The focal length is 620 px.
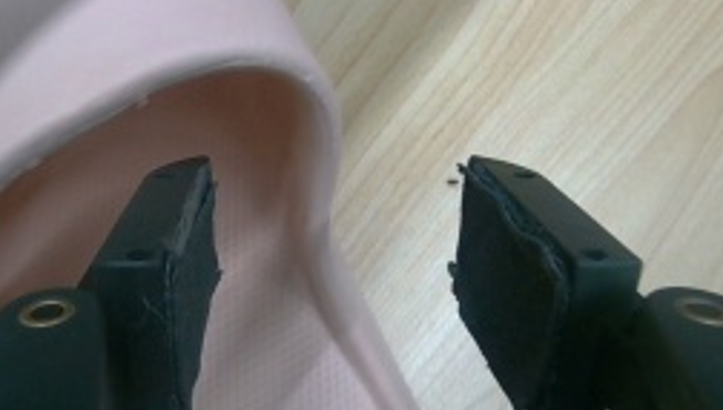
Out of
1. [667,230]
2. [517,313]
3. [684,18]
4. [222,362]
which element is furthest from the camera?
[684,18]

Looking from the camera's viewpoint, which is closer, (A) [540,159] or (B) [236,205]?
(B) [236,205]

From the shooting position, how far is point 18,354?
0.063m

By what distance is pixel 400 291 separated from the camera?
175mm

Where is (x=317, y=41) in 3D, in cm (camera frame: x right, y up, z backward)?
(-1.4, 4.9, -18.9)

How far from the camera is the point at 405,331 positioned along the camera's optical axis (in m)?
0.173

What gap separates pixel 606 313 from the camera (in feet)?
0.268

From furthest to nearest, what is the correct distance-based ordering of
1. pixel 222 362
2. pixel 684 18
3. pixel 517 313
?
pixel 684 18 → pixel 222 362 → pixel 517 313

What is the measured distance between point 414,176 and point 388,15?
5.3 cm

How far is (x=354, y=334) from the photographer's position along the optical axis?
167 millimetres

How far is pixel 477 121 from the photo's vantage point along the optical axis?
0.196 meters

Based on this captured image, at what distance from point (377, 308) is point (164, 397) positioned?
9.9 cm

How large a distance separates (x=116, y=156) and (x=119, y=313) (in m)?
0.097

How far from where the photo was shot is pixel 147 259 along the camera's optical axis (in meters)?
0.077

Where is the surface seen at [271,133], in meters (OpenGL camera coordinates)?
(-0.025, 0.020, -0.171)

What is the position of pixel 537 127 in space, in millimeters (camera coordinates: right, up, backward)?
(54, 24, -201)

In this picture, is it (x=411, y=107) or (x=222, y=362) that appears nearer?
(x=222, y=362)

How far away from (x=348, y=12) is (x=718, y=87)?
0.128 metres

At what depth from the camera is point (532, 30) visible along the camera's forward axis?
0.210 meters

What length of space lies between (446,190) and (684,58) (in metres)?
0.101

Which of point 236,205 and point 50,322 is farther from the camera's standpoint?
point 236,205

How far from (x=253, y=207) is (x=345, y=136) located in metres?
0.035

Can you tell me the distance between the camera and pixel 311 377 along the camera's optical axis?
0.533ft
